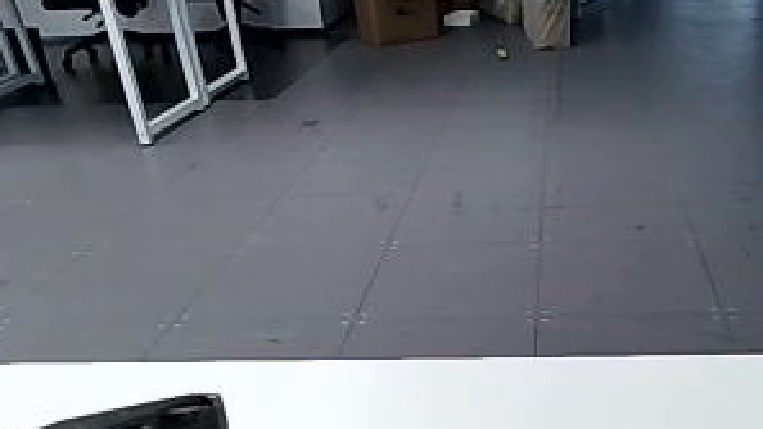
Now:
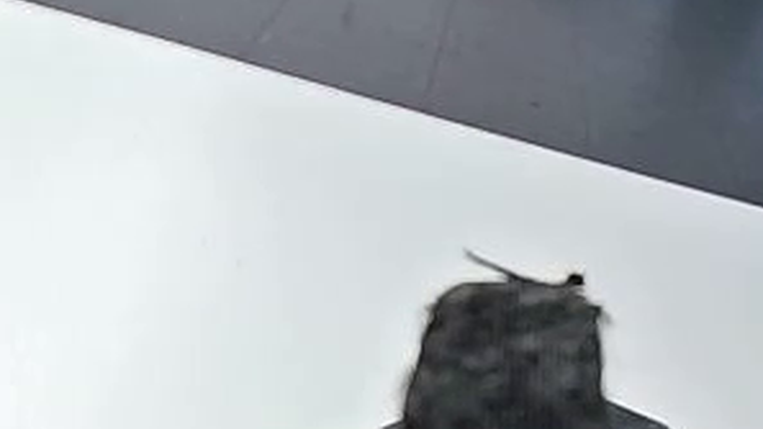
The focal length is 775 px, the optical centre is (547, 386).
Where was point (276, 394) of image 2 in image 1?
out of view
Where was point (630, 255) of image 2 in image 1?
out of view
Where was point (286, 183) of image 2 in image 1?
out of view
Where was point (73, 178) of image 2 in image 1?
out of view
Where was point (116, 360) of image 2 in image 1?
out of view
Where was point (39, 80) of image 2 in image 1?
out of view
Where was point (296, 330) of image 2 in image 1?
out of view
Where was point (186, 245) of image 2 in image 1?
out of view
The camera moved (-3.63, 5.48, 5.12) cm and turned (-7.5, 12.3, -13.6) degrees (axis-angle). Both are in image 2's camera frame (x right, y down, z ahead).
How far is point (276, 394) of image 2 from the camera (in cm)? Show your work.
Match in image 1: out of view, so can't triangulate
Depth ≈ 24.8 cm
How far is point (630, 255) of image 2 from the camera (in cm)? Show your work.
Match in image 1: out of view, so can't triangulate
Depth ≈ 37.6 cm
